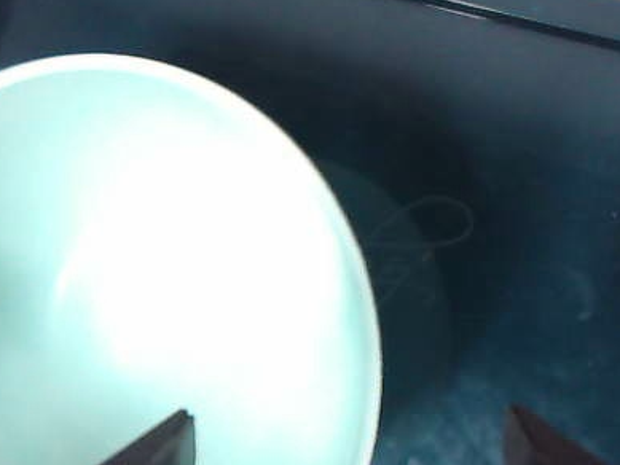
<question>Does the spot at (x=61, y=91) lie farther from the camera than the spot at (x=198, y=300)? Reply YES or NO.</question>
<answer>NO</answer>
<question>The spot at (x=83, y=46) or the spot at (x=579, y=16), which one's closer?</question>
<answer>The spot at (x=579, y=16)</answer>
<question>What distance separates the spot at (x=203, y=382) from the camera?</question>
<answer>19.3 cm</answer>
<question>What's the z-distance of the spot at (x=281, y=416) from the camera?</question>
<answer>18.2 cm</answer>
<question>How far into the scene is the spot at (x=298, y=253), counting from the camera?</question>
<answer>18.1 cm</answer>
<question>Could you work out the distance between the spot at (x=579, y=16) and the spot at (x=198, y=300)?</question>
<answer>12.1 cm</answer>
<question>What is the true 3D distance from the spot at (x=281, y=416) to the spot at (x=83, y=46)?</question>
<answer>11.9 cm</answer>
